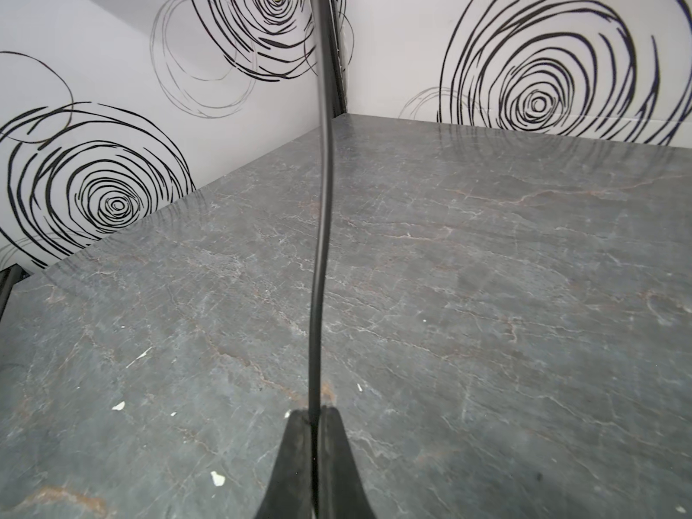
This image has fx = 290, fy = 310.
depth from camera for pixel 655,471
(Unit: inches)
6.2 inches from the camera.

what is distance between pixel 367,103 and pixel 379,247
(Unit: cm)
About 51.0 centimeters.

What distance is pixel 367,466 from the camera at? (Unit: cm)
The depth is 17.1 centimeters.

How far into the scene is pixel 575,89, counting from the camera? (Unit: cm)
42.2 centimeters, roughly.

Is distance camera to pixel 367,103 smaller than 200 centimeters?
yes

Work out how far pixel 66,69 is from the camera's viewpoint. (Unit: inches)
Maybe 15.9 inches.

